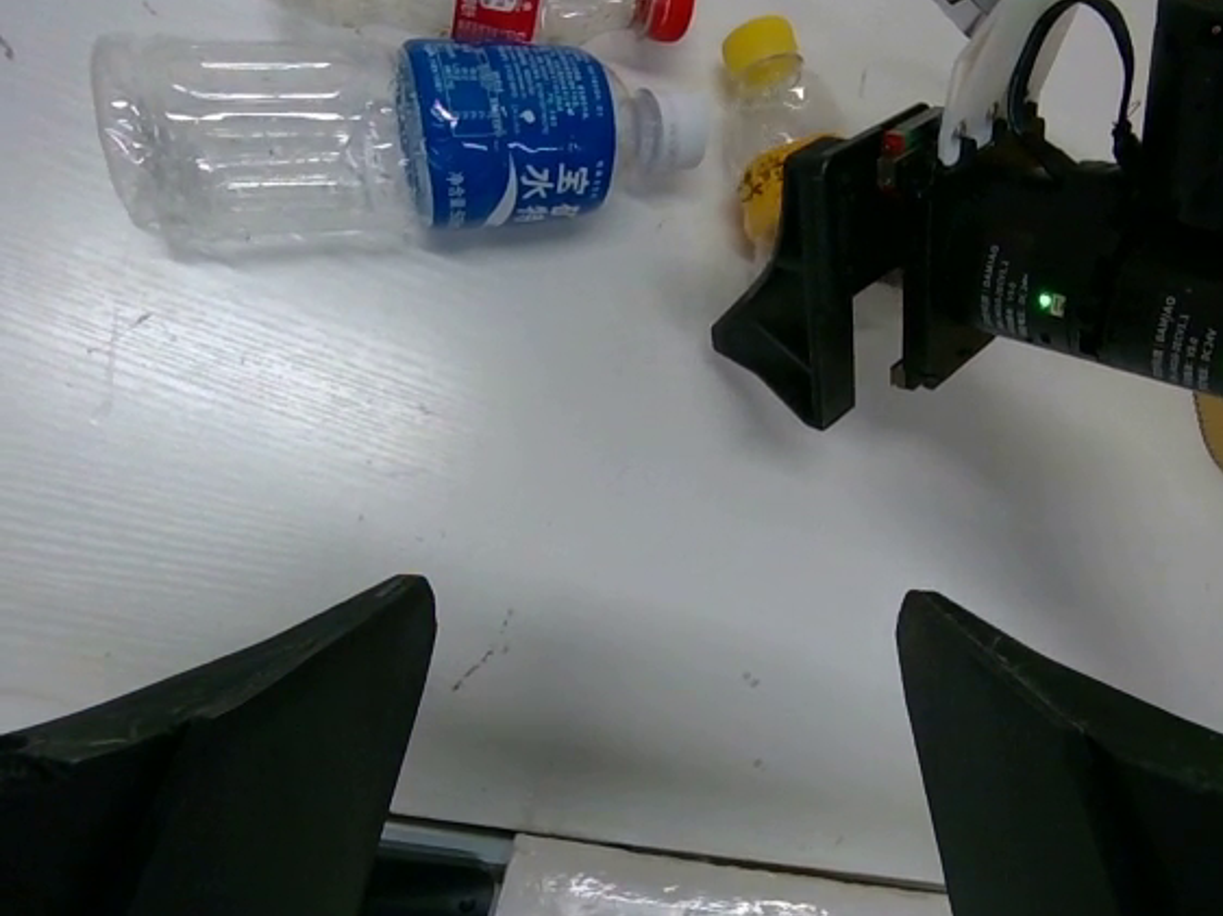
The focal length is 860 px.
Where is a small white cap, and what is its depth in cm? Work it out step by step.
Position in the image: (675, 118)
Endpoints: (673, 94), (673, 170)
Span in pixels = 170 − 94 = 76 px
Actual span ≈ 2.8 cm
Depth = focal length × actual span / span in pixels = 860 × 2.8 / 76 = 31.7 cm
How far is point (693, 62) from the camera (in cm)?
38.5
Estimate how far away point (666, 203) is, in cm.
38.2
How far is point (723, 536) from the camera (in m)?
0.395
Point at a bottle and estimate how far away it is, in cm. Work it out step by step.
Position in the image: (340, 140)
Endpoints: (105, 145), (703, 145)
Span in pixels = 703 − 105 = 598 px
Actual span ≈ 22.0 cm
Depth = focal length × actual span / span in pixels = 860 × 22.0 / 598 = 31.6 cm
